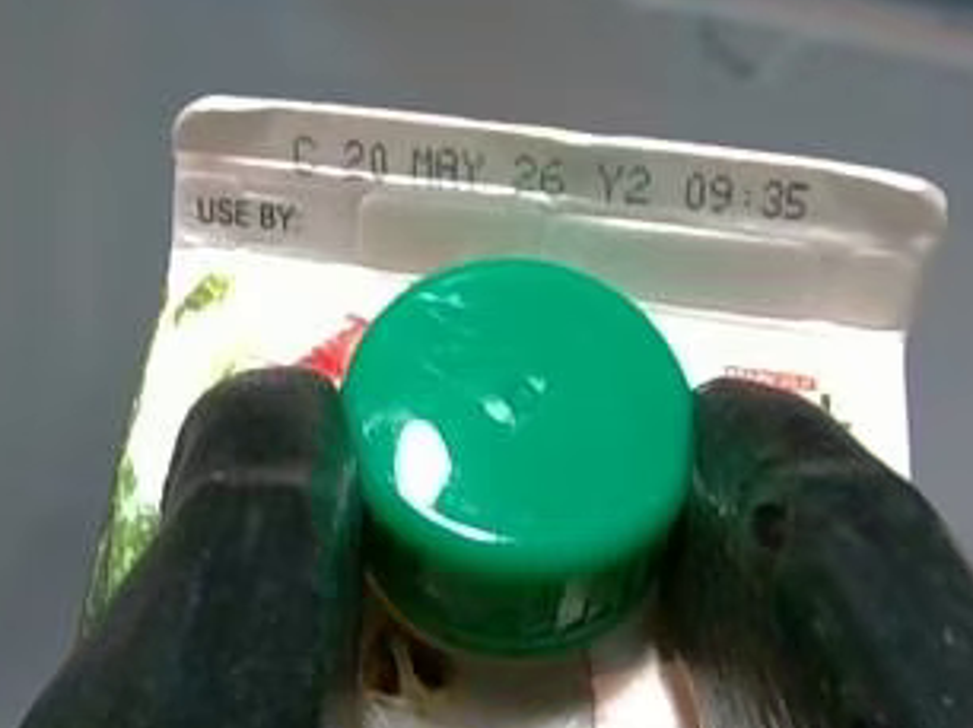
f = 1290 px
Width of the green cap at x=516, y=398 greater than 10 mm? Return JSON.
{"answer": true}
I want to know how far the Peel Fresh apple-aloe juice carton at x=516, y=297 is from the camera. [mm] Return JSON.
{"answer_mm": 101}
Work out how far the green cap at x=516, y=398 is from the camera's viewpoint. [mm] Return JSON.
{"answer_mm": 94}
